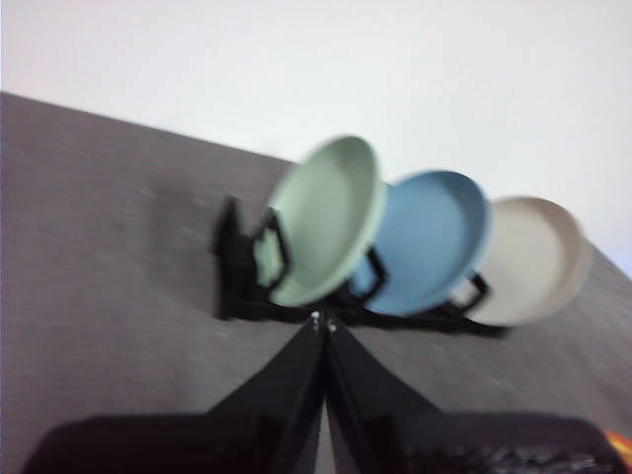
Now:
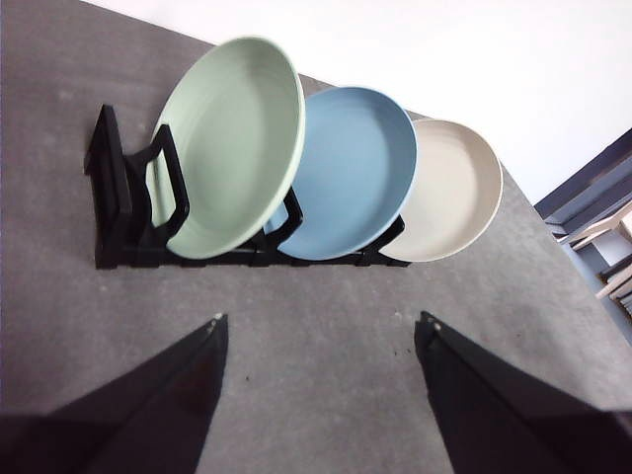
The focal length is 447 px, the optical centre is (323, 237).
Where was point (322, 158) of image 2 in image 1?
[403, 232]
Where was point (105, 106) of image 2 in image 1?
[229, 196]
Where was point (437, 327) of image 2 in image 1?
on the gripper
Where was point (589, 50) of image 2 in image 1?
out of view
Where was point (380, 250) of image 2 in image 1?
[470, 317]
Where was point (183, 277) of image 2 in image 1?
[283, 330]
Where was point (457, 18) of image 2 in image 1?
[525, 119]
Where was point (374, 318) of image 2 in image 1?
[470, 384]
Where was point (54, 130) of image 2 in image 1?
[190, 224]
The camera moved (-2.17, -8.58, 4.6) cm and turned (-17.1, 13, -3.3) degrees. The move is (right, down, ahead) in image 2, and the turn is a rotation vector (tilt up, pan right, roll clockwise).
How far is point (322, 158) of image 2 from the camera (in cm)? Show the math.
Match in image 1: (403, 232)
Lens distortion: small
Without the rotation = (403, 232) rotated by (17.1, -13, 3.3) degrees = (306, 97)
Shift in y = 97 - 158 = -61 px
Pixels from centre = 97 - 237 = -140 px
Depth = (focal length * move down - pixels from centre * move ahead) / shift = (447 * (-8.58) - (-140) * 4.6) / (-61) = (-3835.26 - (-644)) / (-61) = -3191.26 / (-61) = 52.3 cm
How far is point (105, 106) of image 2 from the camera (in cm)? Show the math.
Match in image 1: (229, 196)
Lens distortion: small
Without the rotation = (229, 196) rotated by (17.1, -13, 3.3) degrees = (109, 33)
Shift in y = 33 - 106 = -73 px
Pixels from centre = 33 - 237 = -204 px
Depth = (focal length * move down - pixels from centre * move ahead) / shift = (447 * (-8.58) - (-204) * 4.6) / (-73) = (-3835.26 - (-938.4)) / (-73) = -2896.86 / (-73) = 39.7 cm
